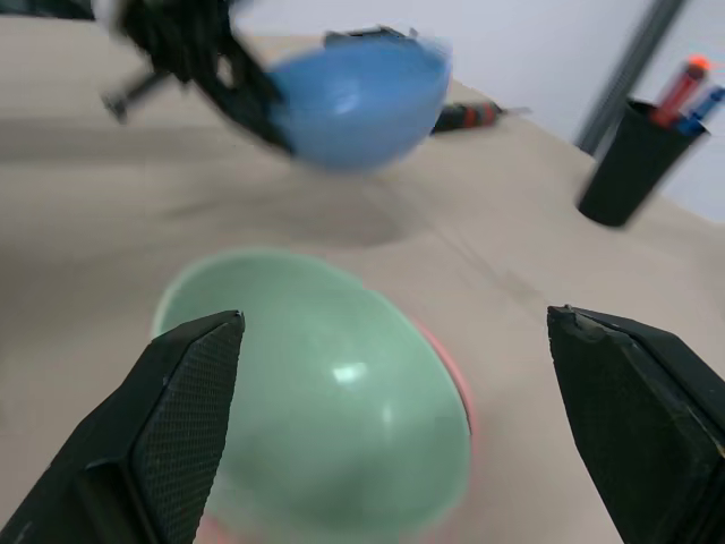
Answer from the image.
For my depth test, please say which of the spot at (x=616, y=185) and the spot at (x=287, y=240) is the farther object.
Answer:
The spot at (x=616, y=185) sits farther back.
the camera and the spot at (x=313, y=400) less than 10 cm apart?
Answer:
No.
What's the camera depth reading for the spot at (x=338, y=366)? In cm, please.
Answer:
24.0 cm or so.
Find how much deeper the spot at (x=641, y=195) is than the spot at (x=630, y=423) in this image. In cm, please.
Answer:
Just about 38.9 cm.
What is the distance between the spot at (x=630, y=423) and the spot at (x=313, y=400), measured point to point? In cm, please.
Answer:
Around 17.8 cm, point to point.
The spot at (x=161, y=64) to the spot at (x=287, y=240), how far? In cm, please.
Answer:
About 14.1 cm apart.
Say how far the spot at (x=641, y=195) is from the spot at (x=338, y=366). In cm, please.
Answer:
Around 39.6 cm, point to point.
